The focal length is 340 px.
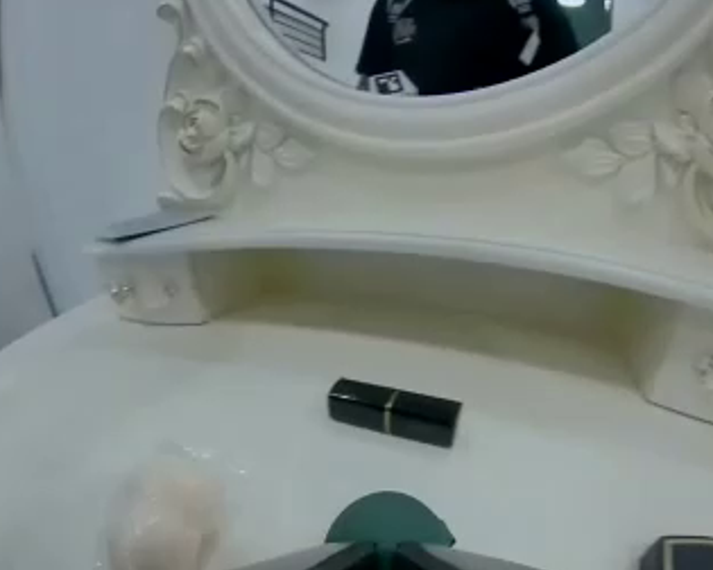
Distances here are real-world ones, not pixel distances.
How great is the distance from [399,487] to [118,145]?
0.628m

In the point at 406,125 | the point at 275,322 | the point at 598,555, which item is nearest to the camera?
the point at 598,555

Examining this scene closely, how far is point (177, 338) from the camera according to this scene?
31.7 cm

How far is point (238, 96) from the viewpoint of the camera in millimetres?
358

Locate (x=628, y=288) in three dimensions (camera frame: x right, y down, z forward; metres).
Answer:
(0.147, -0.006, 0.157)

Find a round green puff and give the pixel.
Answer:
(390, 519)

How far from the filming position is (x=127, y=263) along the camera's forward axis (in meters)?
0.329

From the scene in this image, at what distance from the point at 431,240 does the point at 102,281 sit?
36.6cm

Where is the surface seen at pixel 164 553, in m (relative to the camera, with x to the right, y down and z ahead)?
(-0.075, 0.092, 0.093)

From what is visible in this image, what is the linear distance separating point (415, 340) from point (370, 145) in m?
0.177

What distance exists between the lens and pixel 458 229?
0.230m

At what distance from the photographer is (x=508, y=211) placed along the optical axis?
0.932ft

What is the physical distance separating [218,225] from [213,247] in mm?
64

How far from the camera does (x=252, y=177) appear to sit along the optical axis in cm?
38.6

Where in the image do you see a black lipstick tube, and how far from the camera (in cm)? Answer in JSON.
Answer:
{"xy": [394, 410], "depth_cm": 16.8}

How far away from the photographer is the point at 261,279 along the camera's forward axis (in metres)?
0.396

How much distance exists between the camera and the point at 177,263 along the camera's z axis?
31.6 cm

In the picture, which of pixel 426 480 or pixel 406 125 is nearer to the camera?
pixel 426 480

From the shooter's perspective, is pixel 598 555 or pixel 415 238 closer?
pixel 598 555
